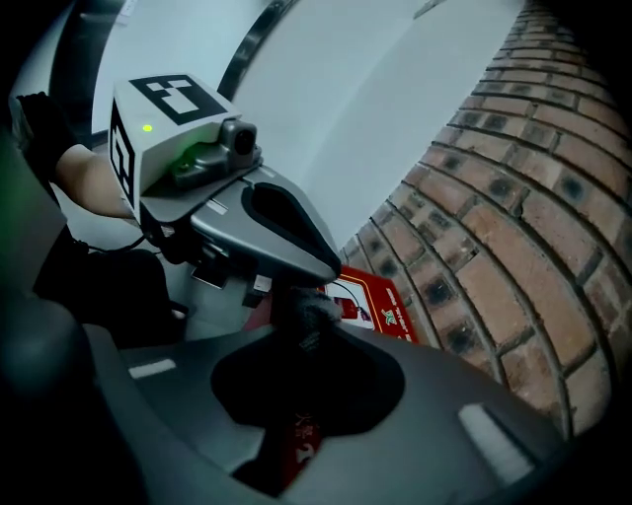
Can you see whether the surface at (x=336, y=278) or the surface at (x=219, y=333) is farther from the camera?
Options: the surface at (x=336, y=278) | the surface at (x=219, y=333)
the surface at (x=219, y=333)
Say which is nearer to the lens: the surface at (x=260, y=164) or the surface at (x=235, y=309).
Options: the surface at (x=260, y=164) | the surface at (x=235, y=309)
the surface at (x=260, y=164)
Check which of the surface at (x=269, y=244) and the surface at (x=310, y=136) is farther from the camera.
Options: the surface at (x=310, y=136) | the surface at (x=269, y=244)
the surface at (x=310, y=136)
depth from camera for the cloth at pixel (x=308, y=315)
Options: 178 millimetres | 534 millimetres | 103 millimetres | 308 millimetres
103 millimetres
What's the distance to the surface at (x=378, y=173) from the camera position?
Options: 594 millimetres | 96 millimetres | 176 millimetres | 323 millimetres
323 millimetres
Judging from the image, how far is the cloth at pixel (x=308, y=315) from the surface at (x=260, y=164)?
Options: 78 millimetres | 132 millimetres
132 millimetres
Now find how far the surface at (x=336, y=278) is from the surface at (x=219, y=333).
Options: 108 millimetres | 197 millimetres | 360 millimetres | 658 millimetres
658 millimetres
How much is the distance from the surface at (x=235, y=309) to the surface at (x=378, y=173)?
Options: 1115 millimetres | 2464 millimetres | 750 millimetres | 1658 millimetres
750 millimetres
